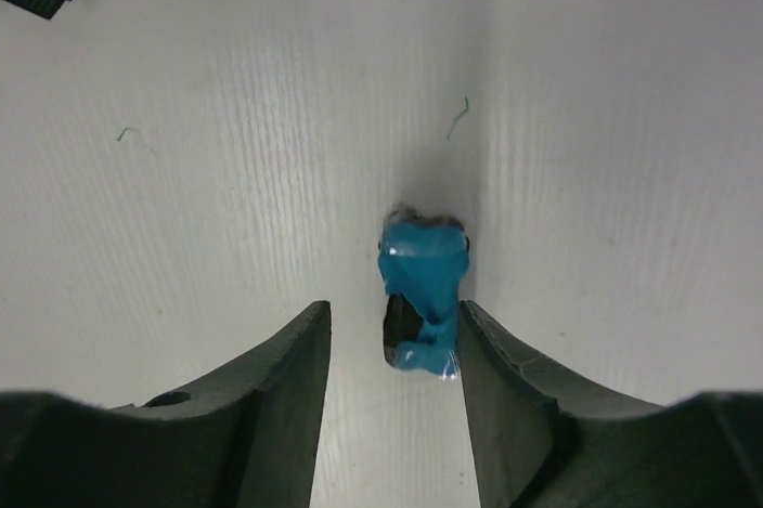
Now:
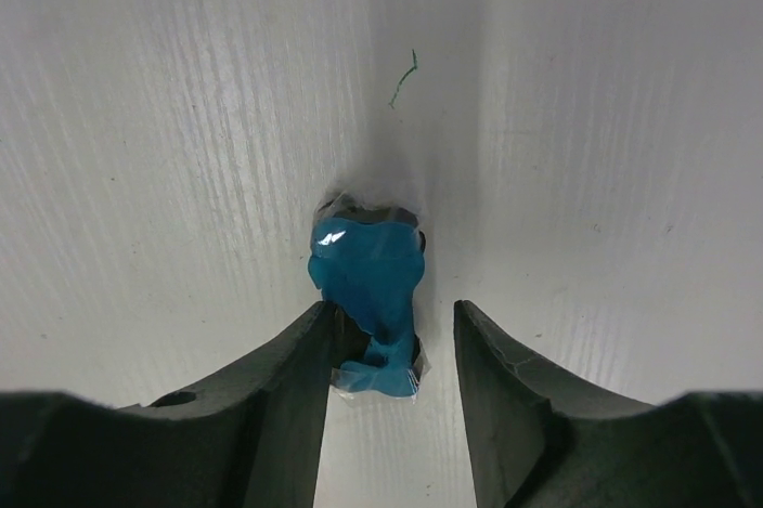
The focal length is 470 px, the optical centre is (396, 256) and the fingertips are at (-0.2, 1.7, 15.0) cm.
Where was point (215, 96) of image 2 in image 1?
[315, 128]
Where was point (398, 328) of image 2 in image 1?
[446, 313]
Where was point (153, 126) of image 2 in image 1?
[268, 148]
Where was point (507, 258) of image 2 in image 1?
[536, 264]
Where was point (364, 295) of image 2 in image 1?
[420, 286]
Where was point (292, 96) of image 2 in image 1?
[372, 129]
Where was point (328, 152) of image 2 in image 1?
[397, 171]
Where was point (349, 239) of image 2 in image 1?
[410, 241]
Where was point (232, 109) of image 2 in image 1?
[327, 138]
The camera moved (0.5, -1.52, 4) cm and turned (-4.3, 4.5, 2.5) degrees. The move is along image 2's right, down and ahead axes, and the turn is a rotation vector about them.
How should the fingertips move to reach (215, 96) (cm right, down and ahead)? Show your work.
In image 1: (315, 128)
Lens distortion: small
With the camera's turn undone = (315, 128) rotated by (4.3, -4.5, -2.5) degrees = (267, 91)
Shift in x = 267 - 215 = 52 px
Pixels from centre = 267 - 396 = -129 px
Depth = (focal length · move right - pixels from centre · move ahead) / shift = (470 · 0.5 - (-129) · 4) / 52 = (235 - (-516)) / 52 = 751 / 52 = 14.4 cm
Right of the camera = (x - centre x) · depth / focal length = (215 - 396) · 14.4 / 470 = -5.5 cm
Down from the camera = (y - centre y) · depth / focal length = (96 - 256) · 14.4 / 470 = -4.9 cm
From the fingertips = (right, down, depth) - fingertips = (-5.5, -4.9, 14.4) - (-0.2, 1.7, 15.0) = (-5.3, -6.6, -0.6) cm
Is that point where the fingertips would close? no
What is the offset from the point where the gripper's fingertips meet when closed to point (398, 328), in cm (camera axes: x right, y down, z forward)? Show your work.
In image 1: (446, 313)
Lens distortion: small
With the camera's turn undone = (446, 313) rotated by (4.3, -4.5, -2.5) degrees = (410, 276)
Shift in y = 276 - 328 = -52 px
Pixels from centre = 276 - 256 = 20 px
Depth = (focal length · move down - pixels from centre · move ahead) / shift = (470 · (-1.52) - 20 · 4) / (-52) = (-714.4 - 80) / (-52) = -794.4 / (-52) = 15.3 cm
Right of the camera = (x - centre x) · depth / focal length = (398 - 396) · 15.3 / 470 = 0.1 cm
Down from the camera = (y - centre y) · depth / focal length = (328 - 256) · 15.3 / 470 = 2.3 cm
From the fingertips = (right, down, depth) - fingertips = (0.1, 2.3, 15.3) - (-0.2, 1.7, 15.0) = (0.3, 0.6, 0.3) cm
Is that point where the fingertips would close? yes
